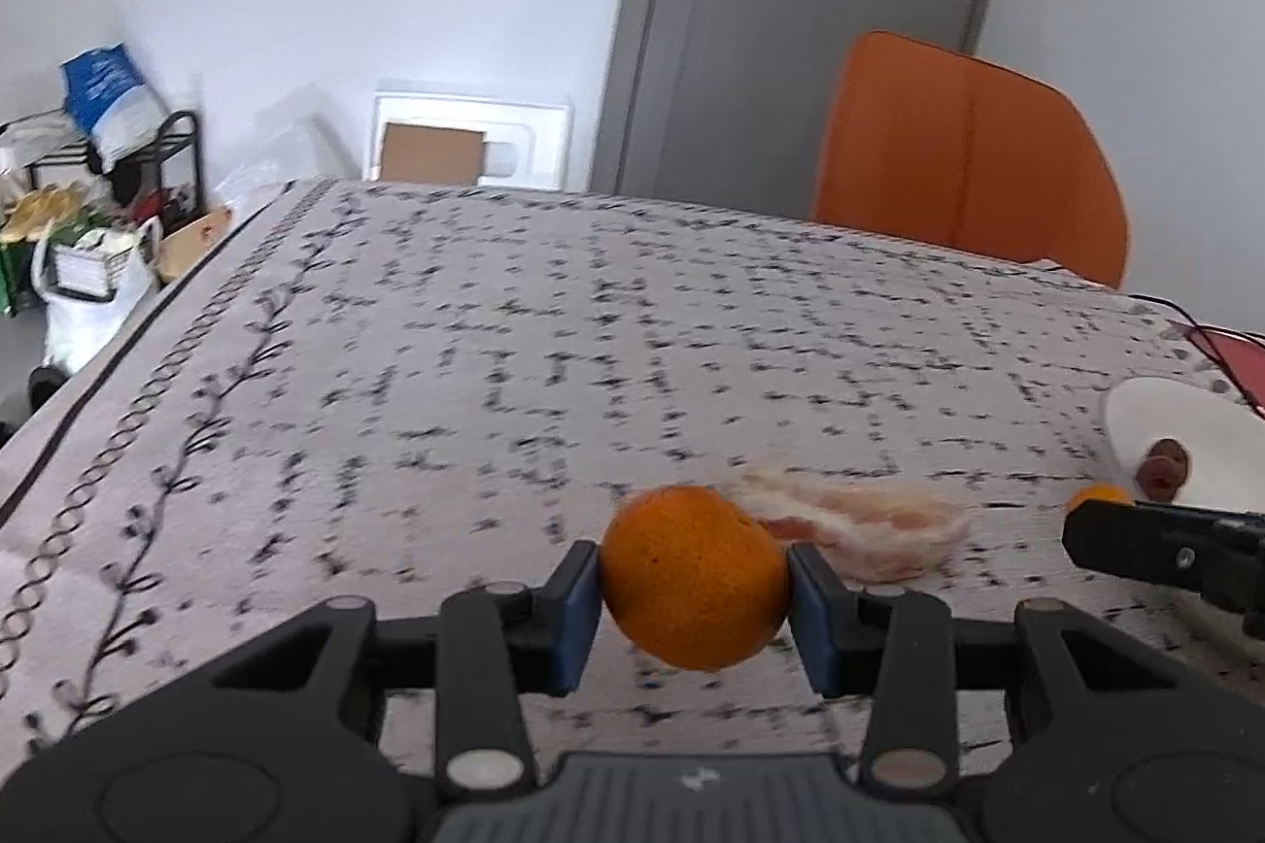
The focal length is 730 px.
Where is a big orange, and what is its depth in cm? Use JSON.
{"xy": [697, 587], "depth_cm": 12.5}
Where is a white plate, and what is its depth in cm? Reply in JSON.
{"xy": [1247, 464], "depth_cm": 31.2}
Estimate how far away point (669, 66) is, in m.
1.526
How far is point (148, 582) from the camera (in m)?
0.155
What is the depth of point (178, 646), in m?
0.144
